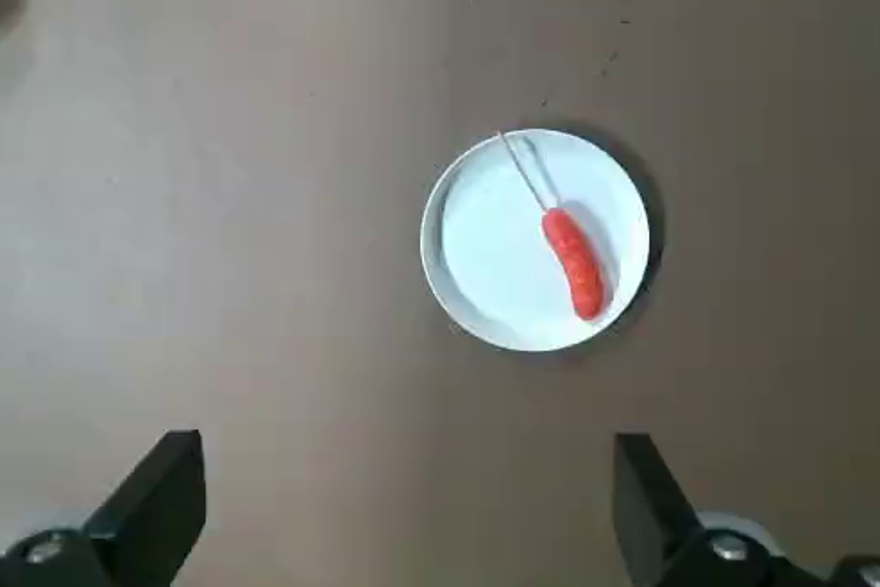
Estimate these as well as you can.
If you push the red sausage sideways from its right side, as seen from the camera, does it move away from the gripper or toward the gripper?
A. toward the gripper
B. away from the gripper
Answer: A
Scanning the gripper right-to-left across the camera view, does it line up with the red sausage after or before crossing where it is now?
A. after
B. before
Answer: B
